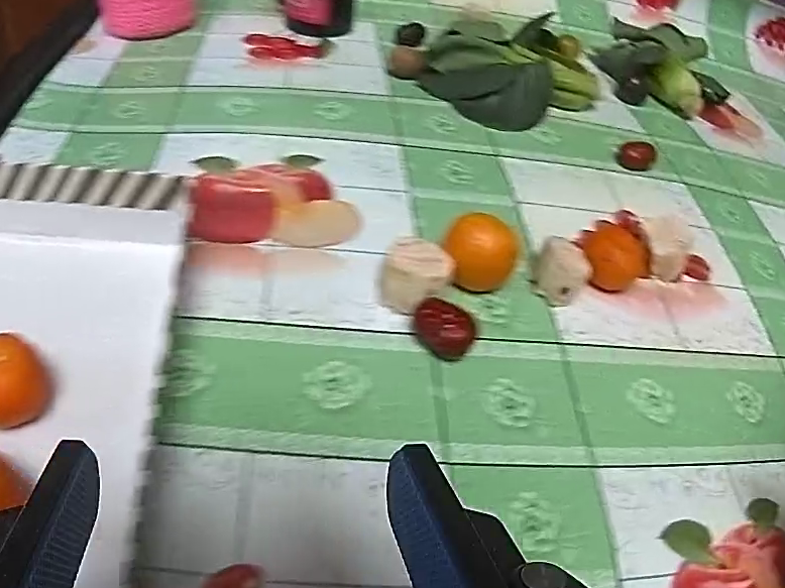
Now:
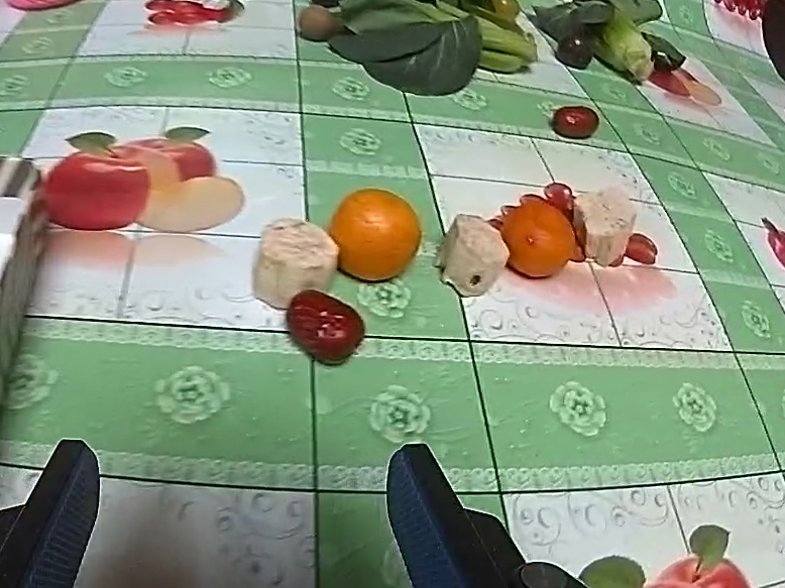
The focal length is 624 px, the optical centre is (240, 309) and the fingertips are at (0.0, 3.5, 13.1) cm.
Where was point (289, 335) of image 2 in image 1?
[414, 336]
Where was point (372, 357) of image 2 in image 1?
[483, 355]
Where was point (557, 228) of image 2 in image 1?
[629, 248]
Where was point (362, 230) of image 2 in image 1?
[473, 247]
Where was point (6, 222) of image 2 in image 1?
[166, 231]
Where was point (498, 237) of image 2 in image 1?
[582, 256]
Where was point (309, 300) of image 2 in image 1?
[432, 305]
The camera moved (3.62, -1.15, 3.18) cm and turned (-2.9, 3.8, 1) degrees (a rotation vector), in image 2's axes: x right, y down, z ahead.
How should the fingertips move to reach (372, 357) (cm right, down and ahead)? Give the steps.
Match in image 1: (483, 355)
Lens distortion: too large to triangulate
Depth by eye ~ 21.0 cm
Right of the camera = (x - centre x) * depth / focal length = (372 - 240) * 21.0 / 624 = 4.4 cm
Down from the camera = (y - centre y) * depth / focal length = (357 - 309) * 21.0 / 624 = 1.6 cm
From the fingertips = (right, down, depth) - fingertips = (4.4, 1.6, 21.0) - (0.0, 3.5, 13.1) = (4.4, -1.9, 7.9) cm
Is that point where the fingertips would close? no
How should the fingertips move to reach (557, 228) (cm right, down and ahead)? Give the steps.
Match in image 1: (629, 248)
Lens distortion: too large to triangulate
Depth by eye ~ 22.3 cm
Right of the camera ~ 12.5 cm
Down from the camera ~ -3.2 cm
From the fingertips = (right, down, depth) - fingertips = (12.5, -3.2, 22.3) - (0.0, 3.5, 13.1) = (12.5, -6.7, 9.2) cm
Is that point where the fingertips would close? no
